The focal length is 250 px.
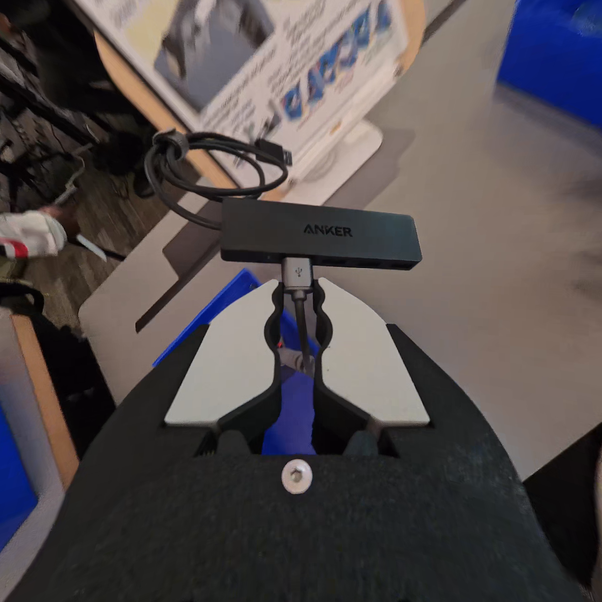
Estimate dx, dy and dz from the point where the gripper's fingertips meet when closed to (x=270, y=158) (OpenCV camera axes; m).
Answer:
(-0.027, -0.119, 0.085)

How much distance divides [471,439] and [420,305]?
358mm

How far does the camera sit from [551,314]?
0.33m

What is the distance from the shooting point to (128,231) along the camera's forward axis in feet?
5.58

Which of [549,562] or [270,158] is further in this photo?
[270,158]

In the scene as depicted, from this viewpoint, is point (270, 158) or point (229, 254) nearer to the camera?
point (229, 254)

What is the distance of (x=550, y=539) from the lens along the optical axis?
38.9cm

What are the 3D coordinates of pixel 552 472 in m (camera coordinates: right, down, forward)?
(0.396, 0.271, 0.398)

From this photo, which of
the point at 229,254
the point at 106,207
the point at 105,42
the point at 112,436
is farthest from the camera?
the point at 106,207

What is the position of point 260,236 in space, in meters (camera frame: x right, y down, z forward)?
(-0.020, -0.032, 0.124)

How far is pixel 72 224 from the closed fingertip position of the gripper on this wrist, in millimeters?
519

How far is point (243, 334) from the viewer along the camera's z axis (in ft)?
0.29

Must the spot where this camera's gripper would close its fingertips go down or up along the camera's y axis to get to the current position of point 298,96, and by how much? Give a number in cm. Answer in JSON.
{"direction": "up", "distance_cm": 23.9}

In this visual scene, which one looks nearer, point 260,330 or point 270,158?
point 260,330

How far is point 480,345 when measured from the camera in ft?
1.16

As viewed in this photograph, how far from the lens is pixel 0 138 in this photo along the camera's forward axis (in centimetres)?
180.7

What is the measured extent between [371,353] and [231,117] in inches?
12.86

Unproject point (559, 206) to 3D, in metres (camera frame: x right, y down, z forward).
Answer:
(0.363, -0.133, 0.355)

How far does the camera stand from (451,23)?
0.46 m

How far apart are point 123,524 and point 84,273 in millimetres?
2279

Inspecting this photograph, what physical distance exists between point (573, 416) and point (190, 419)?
0.45m

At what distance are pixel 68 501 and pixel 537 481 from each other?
1.978 feet

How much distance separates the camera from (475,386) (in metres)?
0.34

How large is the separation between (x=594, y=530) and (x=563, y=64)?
2.158 feet

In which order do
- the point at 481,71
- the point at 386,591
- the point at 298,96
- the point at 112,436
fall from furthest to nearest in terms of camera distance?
the point at 481,71 > the point at 298,96 > the point at 112,436 > the point at 386,591

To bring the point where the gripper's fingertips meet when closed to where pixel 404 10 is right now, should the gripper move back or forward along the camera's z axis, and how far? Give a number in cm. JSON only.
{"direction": "forward", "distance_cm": 16.5}

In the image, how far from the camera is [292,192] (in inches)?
19.30
